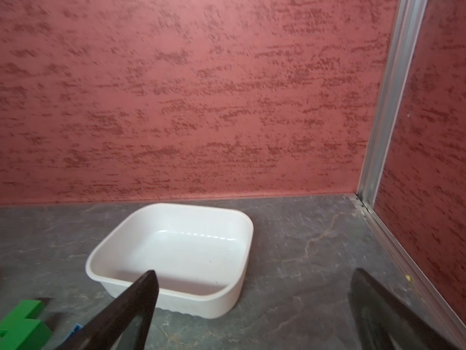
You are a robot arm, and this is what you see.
Which way, and how far, should the hand shift sideways to be centered on the small green brick at pixel (x=28, y=309) (centimeters)? Left 33 cm.
How far forward must the end effector still travel before its fingertips come level with the small green brick at pixel (x=28, y=309) (centimeters)? 12 cm.
The small green brick at pixel (x=28, y=309): how far above or below the gripper axis, as the wrist camera sees it (centimeters)? Down 22 cm.
